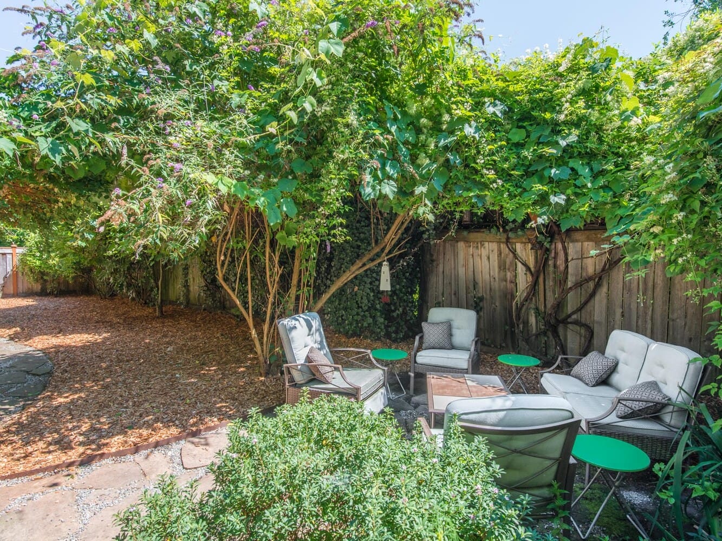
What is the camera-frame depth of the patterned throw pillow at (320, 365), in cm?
338.3
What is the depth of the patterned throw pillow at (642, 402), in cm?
261.3
